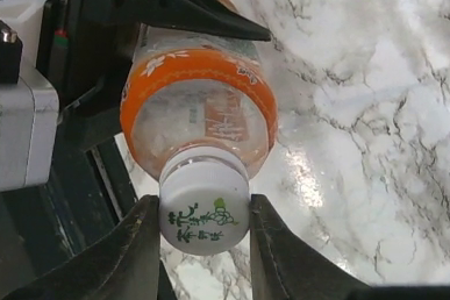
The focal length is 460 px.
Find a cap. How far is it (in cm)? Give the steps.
Pixel: (205, 191)
Opposite edges: (204, 147), (204, 255)
Size in the image = 255 − 147 = 108 px
True size ≈ 3.3 cm
Depth = focal length × true size ÷ size in the image = 460 × 3.3 ÷ 108 = 14.1 cm
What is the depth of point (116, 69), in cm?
26.1
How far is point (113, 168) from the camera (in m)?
0.43
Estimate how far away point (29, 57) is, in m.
0.19
